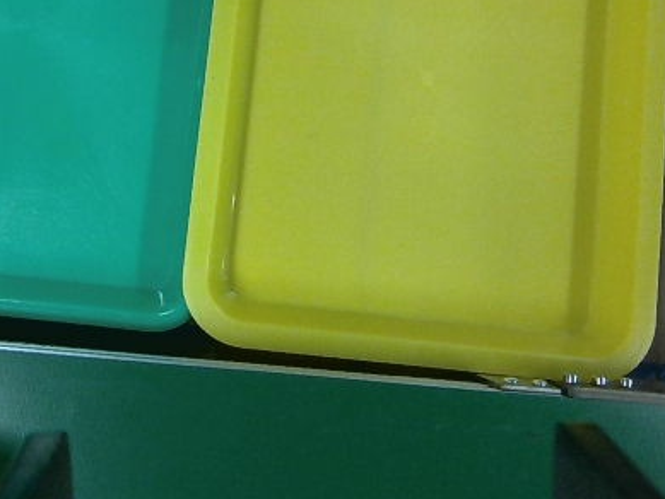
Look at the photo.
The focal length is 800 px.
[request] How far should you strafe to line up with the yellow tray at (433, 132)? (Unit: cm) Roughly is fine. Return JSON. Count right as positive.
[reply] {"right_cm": 10}
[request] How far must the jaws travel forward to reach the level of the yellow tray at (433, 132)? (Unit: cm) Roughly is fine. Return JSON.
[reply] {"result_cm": 32}
